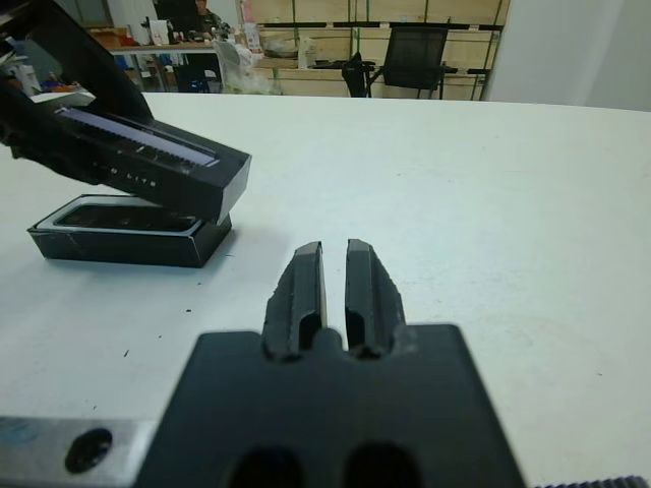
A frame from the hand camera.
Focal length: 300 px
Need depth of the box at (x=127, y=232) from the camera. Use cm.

around 17cm

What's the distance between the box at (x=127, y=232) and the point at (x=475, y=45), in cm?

around 271cm

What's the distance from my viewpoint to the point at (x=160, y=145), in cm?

around 16cm

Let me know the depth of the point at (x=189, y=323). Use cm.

around 15cm

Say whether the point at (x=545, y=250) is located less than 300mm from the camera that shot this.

yes

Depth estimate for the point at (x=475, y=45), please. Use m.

around 2.13m

